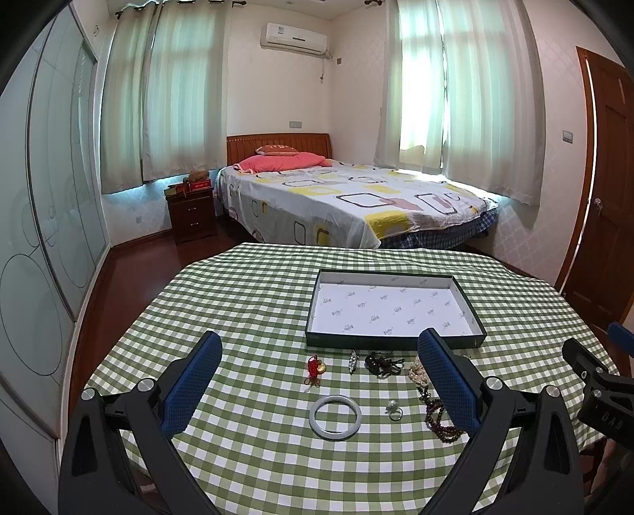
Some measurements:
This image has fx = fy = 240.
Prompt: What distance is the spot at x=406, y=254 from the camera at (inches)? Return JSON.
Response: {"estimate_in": 29.0}

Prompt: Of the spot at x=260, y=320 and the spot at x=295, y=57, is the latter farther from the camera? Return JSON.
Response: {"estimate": true}

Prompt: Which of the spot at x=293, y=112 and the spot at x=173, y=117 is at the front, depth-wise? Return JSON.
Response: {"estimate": "spot at x=173, y=117"}

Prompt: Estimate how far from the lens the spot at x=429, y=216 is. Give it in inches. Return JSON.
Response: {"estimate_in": 39.5}

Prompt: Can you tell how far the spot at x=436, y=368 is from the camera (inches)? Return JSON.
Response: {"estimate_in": 3.5}

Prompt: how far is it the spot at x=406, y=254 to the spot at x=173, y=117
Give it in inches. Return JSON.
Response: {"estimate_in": 94.9}

